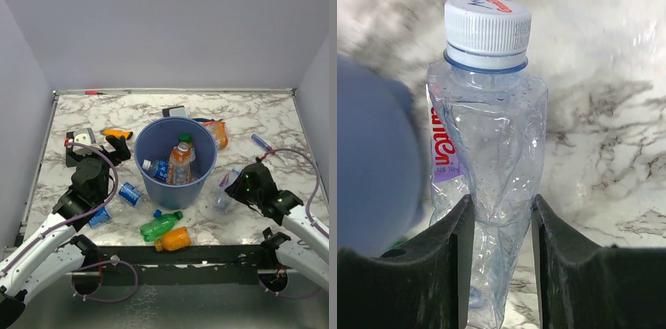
<question>What's the distance from my viewpoint to the bin at column 351, row 151?</question>
<answer>0.176 m</answer>
<question>does the camera sit more than 0.3 m from the white cap at column 488, row 31</question>
<answer>no</answer>
<question>Could you estimate how far the spot at pixel column 502, row 232 is from the camera?</question>
<answer>0.155 m</answer>
